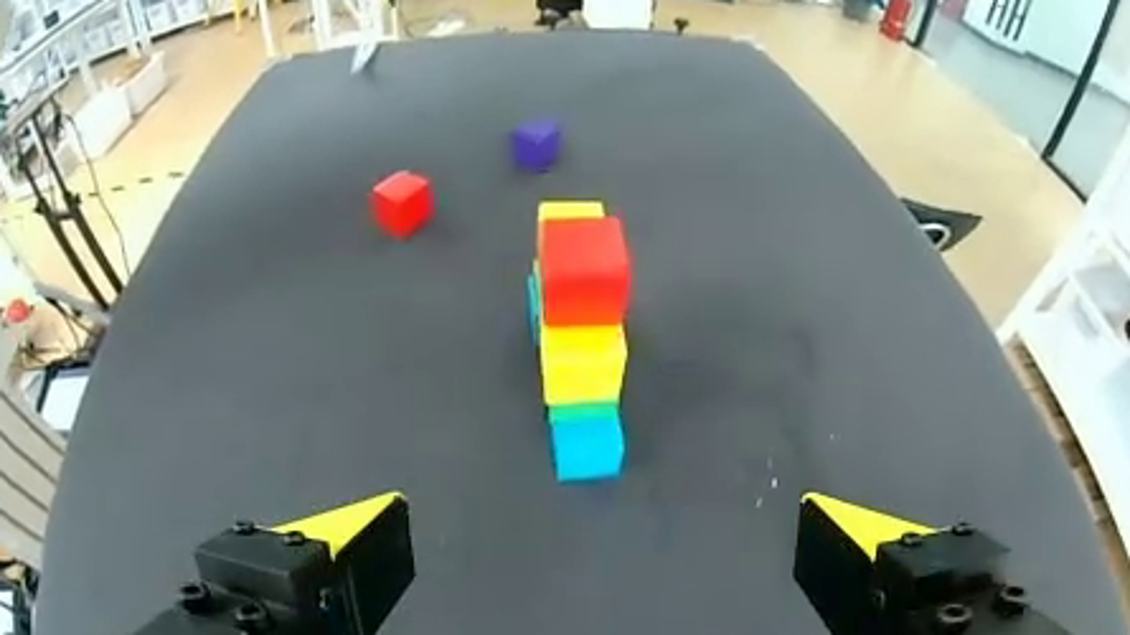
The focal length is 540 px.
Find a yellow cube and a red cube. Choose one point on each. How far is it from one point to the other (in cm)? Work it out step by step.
Yellow cube: pixel (582, 356), depth ≈ 19.9 cm
Red cube: pixel (399, 204), depth ≈ 33.4 cm
Gap across the image ≈ 16.3 cm
Depth gap = 33.4 - 19.9 = 13.5 cm
Straight-line distance = √(gap across the image² + depth gap²) = √(16.3² + 13.5²) = 21.2 cm
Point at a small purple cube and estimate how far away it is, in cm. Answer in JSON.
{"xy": [537, 140], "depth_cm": 39.8}
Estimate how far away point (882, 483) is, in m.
0.259
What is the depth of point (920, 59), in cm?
325.3
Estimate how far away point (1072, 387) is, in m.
1.107
